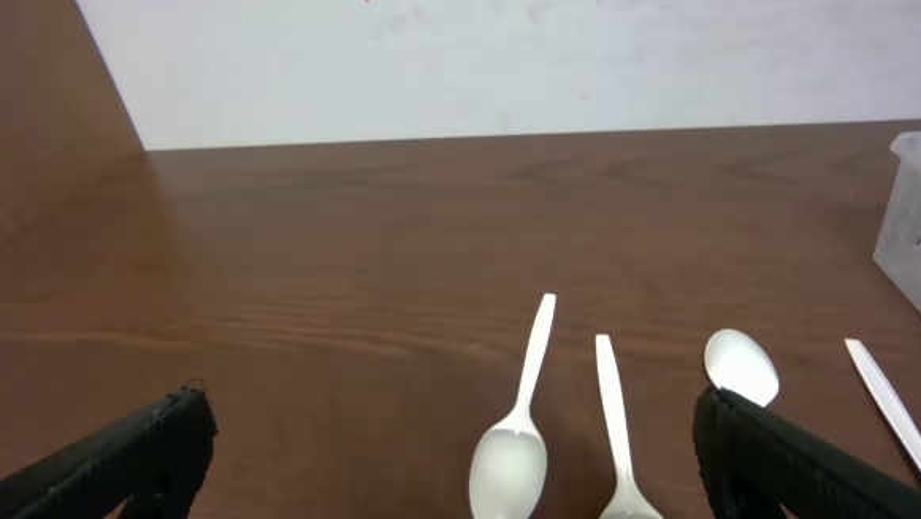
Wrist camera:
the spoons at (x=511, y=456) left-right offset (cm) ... right 3.3
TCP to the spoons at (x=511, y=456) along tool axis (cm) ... 11.4
